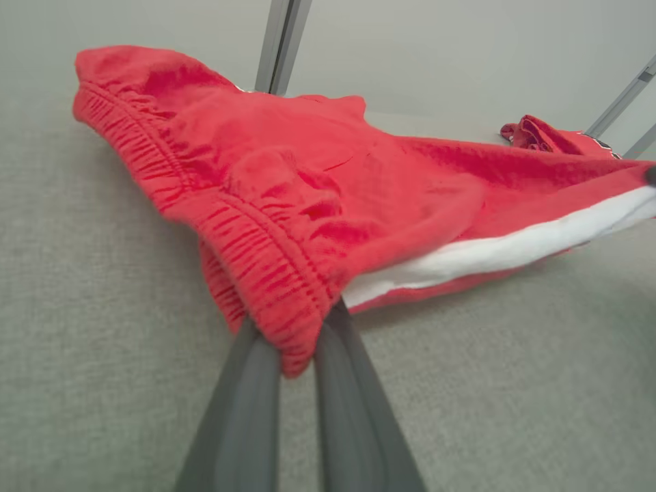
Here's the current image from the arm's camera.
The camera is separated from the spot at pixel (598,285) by 27 cm.
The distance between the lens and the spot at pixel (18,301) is 12 cm.
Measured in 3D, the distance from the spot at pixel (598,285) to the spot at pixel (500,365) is 15 cm.
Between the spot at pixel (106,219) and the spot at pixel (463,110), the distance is 87 cm.
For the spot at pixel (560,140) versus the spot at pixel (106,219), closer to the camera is the spot at pixel (106,219).
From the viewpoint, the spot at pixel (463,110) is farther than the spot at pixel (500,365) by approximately 65 cm.
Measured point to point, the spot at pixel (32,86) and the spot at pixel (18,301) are 19 cm apart.
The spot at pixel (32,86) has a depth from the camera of 22 cm.
